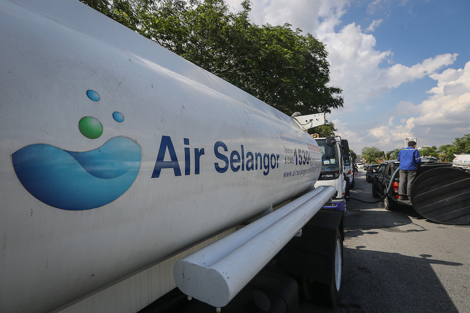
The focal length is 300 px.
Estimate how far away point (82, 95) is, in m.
1.986
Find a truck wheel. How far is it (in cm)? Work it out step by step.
Pixel: (334, 285)
Edges: (318, 301), (342, 239)
Apparent size = sqrt((342 - 318)^2 + (301 - 239)^2) = 66 px
True size: about 90.5 cm
Distance from the camera = focal length * true size / apparent size = 300 * 90.5 / 66 = 411.4 cm
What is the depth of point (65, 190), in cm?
189.3
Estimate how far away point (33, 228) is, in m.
1.837
